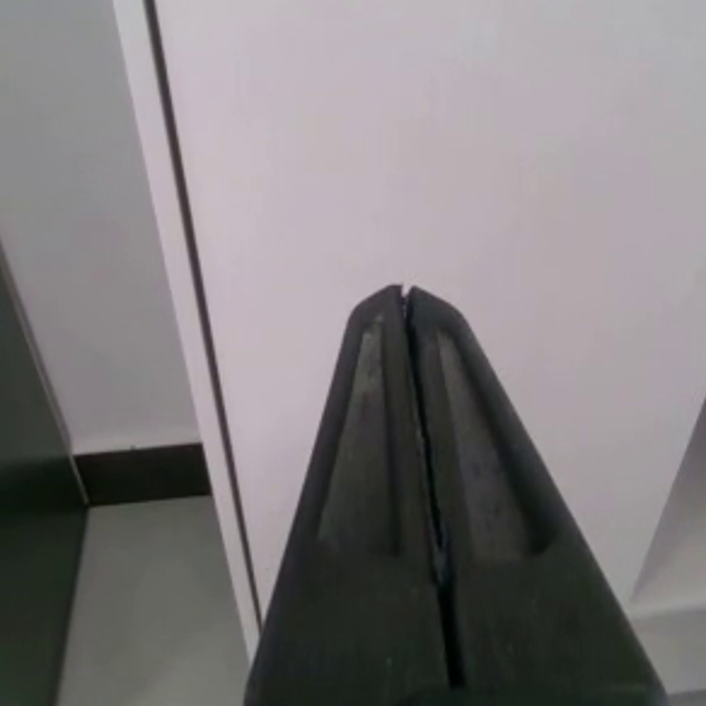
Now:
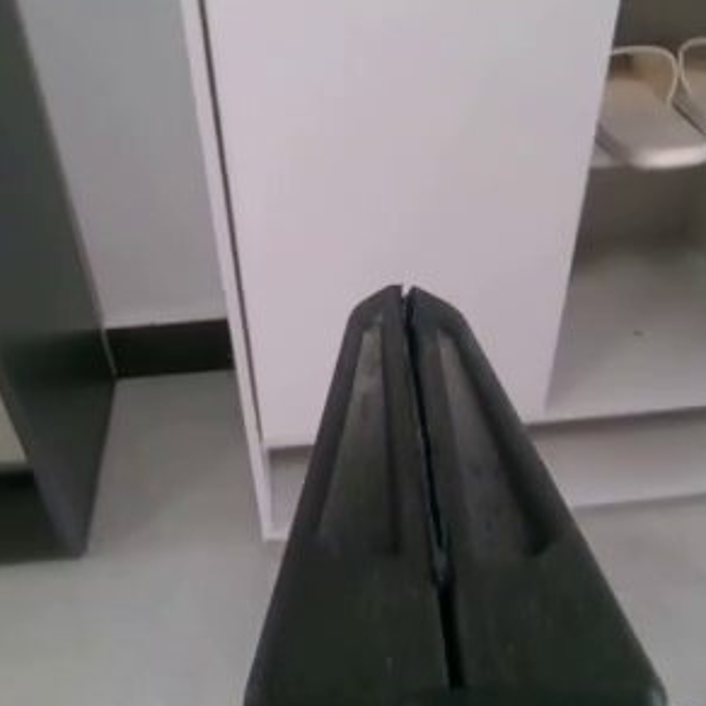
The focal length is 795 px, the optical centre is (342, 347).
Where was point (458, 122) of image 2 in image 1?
[548, 301]
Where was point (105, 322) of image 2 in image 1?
[73, 448]
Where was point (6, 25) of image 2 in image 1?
out of view
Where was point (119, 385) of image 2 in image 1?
[92, 514]
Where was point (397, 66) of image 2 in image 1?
[468, 235]
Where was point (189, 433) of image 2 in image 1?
[175, 586]
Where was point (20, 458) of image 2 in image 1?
out of view
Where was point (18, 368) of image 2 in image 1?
out of view
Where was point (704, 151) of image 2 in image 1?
out of view
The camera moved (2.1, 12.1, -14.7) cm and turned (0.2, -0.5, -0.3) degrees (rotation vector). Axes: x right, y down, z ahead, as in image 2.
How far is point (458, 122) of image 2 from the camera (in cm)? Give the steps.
Same point in image 1: (548, 301)
Lens distortion: small
Corrected for the turn = (548, 301) rotated by (-0.2, 0.5, 0.3) degrees = (556, 305)
Parallax in y = 305 - 122 = 183 px
Pixels from centre = 305 - 347 = -42 px
Depth = (focal length * move down - pixels from centre * move ahead) / parallax = (795 * 12.1 - (-42) * (-14.7)) / 183 = (9619.5 - 617.4) / 183 = 9002.1 / 183 = 49.2 cm
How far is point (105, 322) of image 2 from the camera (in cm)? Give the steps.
Same point in image 1: (73, 448)
Lens distortion: small
Corrected for the turn = (73, 448) rotated by (-0.2, 0.5, 0.3) degrees = (80, 449)
Parallax in y = 449 - 322 = 127 px
Pixels from centre = 449 - 347 = 102 px
Depth = (focal length * move down - pixels from centre * move ahead) / parallax = (795 * 12.1 - 102 * (-14.7)) / 127 = (9619.5 - (-1499.4)) / 127 = 11118.9 / 127 = 87.6 cm
